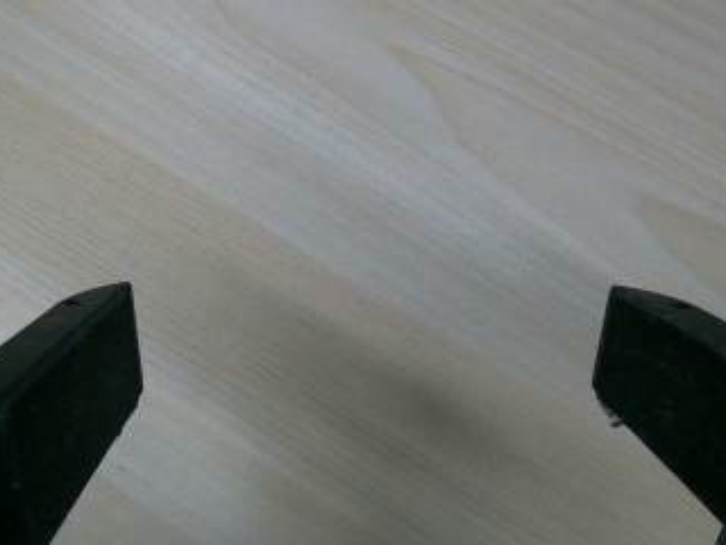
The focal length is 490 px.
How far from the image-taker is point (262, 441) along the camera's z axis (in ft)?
0.435

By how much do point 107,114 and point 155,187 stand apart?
28mm

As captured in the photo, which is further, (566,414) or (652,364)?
(566,414)

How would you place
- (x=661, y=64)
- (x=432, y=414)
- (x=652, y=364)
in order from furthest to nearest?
(x=661, y=64), (x=432, y=414), (x=652, y=364)

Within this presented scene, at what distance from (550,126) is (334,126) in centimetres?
6.5

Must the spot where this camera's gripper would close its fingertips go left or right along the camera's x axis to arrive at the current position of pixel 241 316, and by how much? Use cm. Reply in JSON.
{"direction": "left", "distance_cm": 3.4}

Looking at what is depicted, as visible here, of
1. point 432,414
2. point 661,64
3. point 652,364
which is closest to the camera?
point 652,364

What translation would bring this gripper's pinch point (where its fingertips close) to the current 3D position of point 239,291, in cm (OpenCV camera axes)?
(-3.5, -0.1, 2.6)

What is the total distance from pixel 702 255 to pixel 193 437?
6.08 inches

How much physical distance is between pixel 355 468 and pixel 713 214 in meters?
0.128

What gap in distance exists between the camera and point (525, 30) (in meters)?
0.159

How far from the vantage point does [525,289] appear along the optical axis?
0.477 feet

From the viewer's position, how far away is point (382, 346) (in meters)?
0.140

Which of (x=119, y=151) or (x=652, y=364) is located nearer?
(x=652, y=364)

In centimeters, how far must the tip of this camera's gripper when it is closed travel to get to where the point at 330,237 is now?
3.6

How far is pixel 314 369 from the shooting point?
13.7 cm

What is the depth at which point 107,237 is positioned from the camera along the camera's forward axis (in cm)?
13.8

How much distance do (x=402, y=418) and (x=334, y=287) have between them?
4.1 cm

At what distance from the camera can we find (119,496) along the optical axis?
0.418 feet

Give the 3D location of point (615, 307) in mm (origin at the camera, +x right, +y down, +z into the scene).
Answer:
(44, 6, 90)

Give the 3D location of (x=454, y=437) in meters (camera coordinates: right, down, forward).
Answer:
(0.025, 0.045, 0.137)

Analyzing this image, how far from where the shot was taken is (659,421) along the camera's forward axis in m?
0.083

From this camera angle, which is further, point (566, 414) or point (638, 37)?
point (638, 37)

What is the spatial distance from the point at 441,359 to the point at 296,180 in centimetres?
6.6

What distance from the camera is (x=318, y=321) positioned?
139 mm

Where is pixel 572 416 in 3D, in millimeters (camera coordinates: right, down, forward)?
(58, 40, 141)

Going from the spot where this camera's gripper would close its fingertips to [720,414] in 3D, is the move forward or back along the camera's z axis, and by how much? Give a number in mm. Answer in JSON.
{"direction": "back", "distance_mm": 41}
